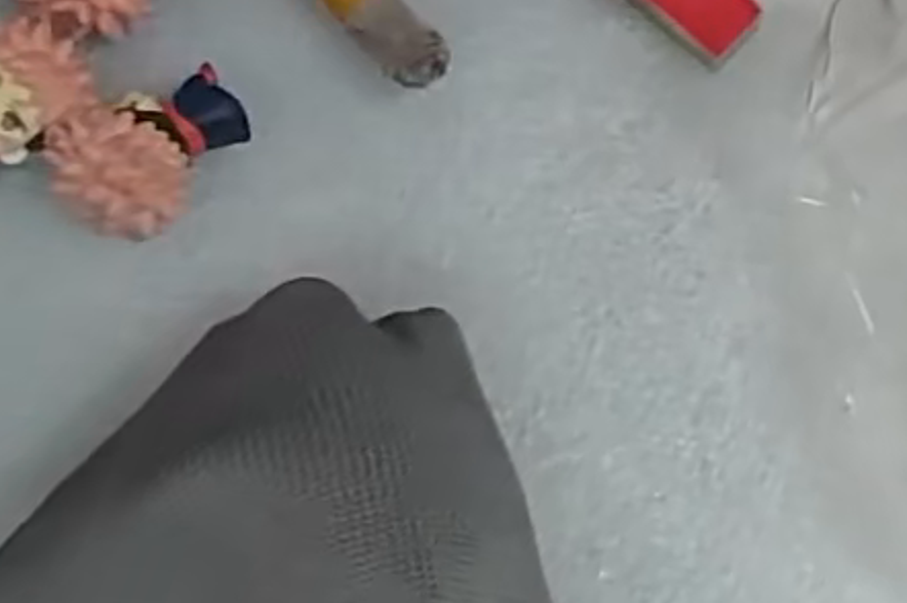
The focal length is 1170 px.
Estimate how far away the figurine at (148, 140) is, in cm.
18.0
